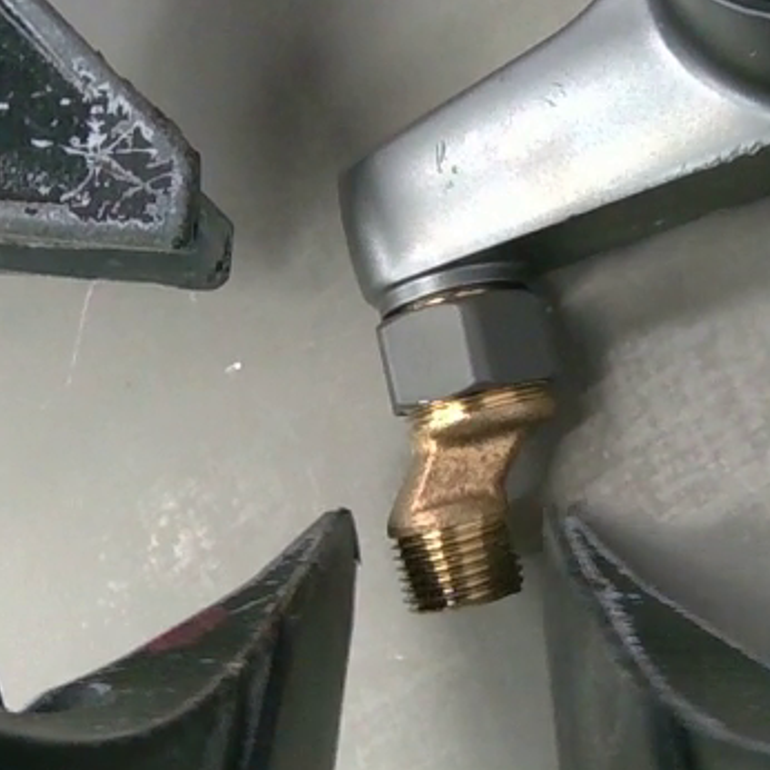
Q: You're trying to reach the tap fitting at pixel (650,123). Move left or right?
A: Right.
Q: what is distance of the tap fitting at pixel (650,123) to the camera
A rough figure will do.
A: Around 12 centimetres.
